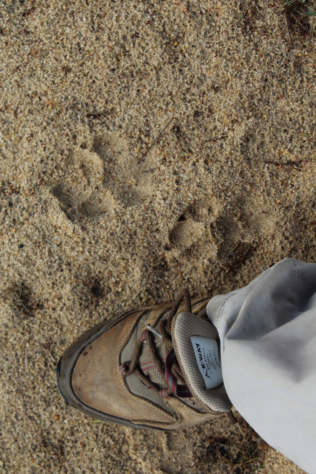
distance the boot tongue at (x=200, y=360) to the hiking boot at (x=148, y=367) - 79 mm
closer one (the boot label tag, the animal paw print at (x=82, y=186)) - the boot label tag
Euclidean the boot label tag at (x=208, y=359)–the small twig at (x=155, y=141) - 228 mm
the hiking boot real width - 117 mm
foreground pick, the hiking boot vs the boot tongue - the boot tongue
